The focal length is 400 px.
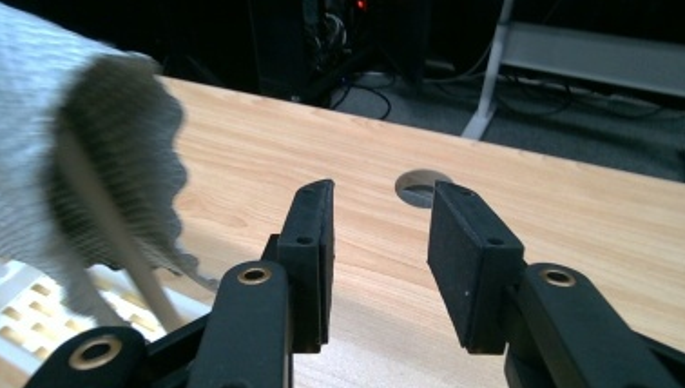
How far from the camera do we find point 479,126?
58.07 inches

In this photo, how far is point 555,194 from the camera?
0.31 m

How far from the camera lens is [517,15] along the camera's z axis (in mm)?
1297

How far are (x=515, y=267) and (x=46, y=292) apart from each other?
276 millimetres

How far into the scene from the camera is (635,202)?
29.7 cm

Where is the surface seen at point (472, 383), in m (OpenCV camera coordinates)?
(0.067, 0.098, 0.200)

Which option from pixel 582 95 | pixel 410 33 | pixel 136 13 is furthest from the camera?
pixel 582 95

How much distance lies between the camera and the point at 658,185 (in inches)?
12.17

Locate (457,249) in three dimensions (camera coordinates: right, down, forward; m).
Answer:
(0.025, 0.012, 0.086)

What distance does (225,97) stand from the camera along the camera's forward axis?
0.46 m

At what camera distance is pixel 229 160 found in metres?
0.36

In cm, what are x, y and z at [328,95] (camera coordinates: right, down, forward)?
(-5.8, -43.5, 174.8)

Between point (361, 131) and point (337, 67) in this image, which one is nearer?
point (361, 131)

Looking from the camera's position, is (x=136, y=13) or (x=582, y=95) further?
(x=582, y=95)

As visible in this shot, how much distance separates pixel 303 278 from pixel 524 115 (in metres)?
1.73

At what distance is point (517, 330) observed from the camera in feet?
0.23

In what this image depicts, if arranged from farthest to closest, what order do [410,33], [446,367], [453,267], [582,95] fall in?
[582,95] > [410,33] > [446,367] > [453,267]

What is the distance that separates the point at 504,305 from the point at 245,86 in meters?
1.58

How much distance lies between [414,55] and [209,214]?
133.6 cm

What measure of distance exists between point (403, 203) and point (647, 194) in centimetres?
19.3

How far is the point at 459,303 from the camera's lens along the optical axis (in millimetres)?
85

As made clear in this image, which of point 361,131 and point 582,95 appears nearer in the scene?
point 361,131

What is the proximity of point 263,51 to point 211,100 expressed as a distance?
1.12 meters
